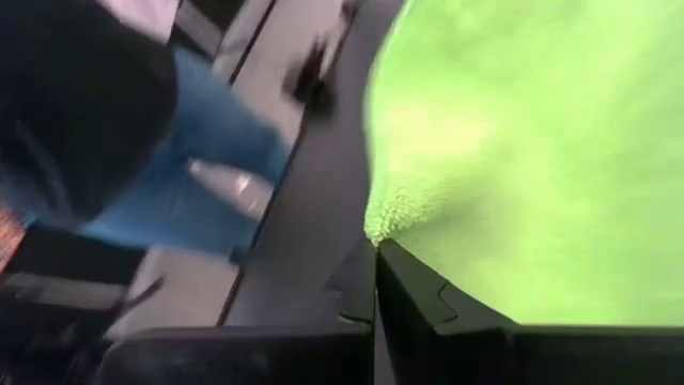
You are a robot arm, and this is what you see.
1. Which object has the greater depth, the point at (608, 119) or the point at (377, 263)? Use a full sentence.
Of the point at (608, 119) and the point at (377, 263), the one farther from the camera is the point at (608, 119).
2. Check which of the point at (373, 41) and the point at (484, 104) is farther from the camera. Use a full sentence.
As for the point at (373, 41) and the point at (484, 104), the farther away is the point at (373, 41).
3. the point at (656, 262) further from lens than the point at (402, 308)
yes
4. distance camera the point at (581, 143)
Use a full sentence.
Along the camera's viewing axis, the point at (581, 143) is 13.4 centimeters out.
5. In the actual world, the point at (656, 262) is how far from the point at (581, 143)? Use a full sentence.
Taking depth into account, the point at (656, 262) and the point at (581, 143) are 4.9 centimeters apart.
